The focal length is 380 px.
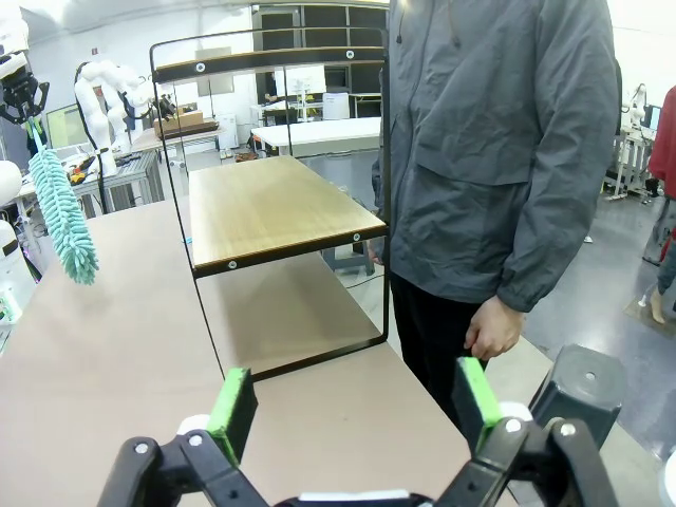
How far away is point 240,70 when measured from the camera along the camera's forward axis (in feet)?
0.884

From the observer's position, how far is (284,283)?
61.5 cm

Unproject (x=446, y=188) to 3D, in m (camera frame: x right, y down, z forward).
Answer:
(0.162, -0.111, 0.550)

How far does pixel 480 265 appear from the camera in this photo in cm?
57.1

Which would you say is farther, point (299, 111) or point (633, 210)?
point (299, 111)

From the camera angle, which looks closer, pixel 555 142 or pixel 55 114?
pixel 555 142

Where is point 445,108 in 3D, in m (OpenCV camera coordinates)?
(0.149, -0.217, 0.490)

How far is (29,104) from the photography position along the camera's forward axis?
0.530 m

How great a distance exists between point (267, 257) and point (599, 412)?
0.960 metres

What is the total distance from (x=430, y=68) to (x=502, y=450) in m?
0.545

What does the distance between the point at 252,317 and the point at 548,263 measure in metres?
0.425

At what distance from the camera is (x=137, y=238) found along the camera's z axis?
0.812 m

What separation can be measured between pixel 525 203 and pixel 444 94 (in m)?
0.190

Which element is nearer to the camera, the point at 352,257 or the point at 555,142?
the point at 555,142

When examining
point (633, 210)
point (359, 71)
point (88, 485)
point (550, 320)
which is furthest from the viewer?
point (359, 71)

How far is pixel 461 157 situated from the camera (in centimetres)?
50.8

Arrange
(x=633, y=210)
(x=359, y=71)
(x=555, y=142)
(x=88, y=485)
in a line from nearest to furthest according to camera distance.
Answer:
(x=88, y=485)
(x=555, y=142)
(x=633, y=210)
(x=359, y=71)

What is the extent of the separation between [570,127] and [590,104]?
42mm

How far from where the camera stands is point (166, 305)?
0.569 metres

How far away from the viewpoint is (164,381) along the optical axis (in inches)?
16.60

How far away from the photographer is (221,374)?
0.436m

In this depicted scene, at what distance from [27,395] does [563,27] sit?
2.791ft

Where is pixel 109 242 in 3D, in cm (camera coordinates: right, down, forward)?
(-55.7, -4.9, 80.6)
